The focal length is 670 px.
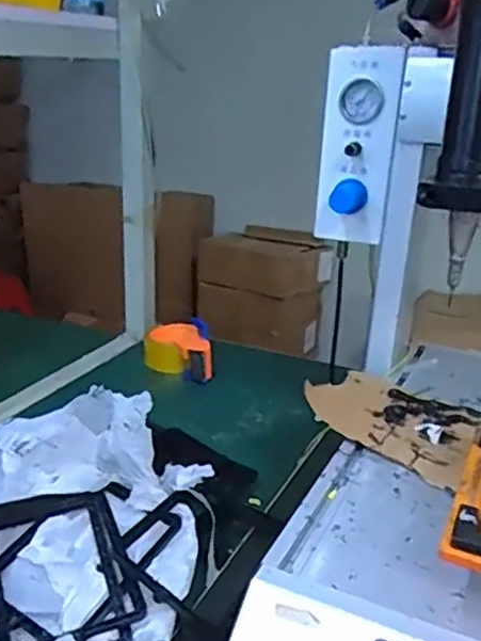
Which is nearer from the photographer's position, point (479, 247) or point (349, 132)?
point (349, 132)

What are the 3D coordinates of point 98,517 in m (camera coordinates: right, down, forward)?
(-0.138, 0.192, 0.638)

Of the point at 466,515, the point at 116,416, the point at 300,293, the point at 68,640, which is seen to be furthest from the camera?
the point at 300,293

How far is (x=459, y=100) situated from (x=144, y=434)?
40.0 centimetres

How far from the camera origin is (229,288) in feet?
7.451

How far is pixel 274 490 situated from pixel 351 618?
355 mm

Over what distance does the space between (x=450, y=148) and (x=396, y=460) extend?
10.63 inches

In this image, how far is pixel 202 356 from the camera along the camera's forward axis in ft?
3.439

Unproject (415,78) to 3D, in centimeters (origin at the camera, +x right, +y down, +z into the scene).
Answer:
(17.1, -23.8, 69.1)

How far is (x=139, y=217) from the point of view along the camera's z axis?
1.163m

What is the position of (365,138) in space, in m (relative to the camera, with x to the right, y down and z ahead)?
(0.131, -0.192, 0.734)

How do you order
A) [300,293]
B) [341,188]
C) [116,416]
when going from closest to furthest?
[116,416] → [341,188] → [300,293]

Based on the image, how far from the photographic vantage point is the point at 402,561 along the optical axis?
48.5 cm

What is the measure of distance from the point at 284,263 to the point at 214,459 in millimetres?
1449

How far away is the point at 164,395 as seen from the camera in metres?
1.089

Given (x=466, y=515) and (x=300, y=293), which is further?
(x=300, y=293)

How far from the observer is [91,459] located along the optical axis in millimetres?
665

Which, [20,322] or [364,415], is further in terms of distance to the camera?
[20,322]

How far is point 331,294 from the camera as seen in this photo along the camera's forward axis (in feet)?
7.540

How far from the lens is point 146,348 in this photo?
3.654ft

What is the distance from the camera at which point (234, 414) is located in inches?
43.74

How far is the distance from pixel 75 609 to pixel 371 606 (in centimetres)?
25.8

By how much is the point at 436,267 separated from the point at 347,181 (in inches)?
61.43
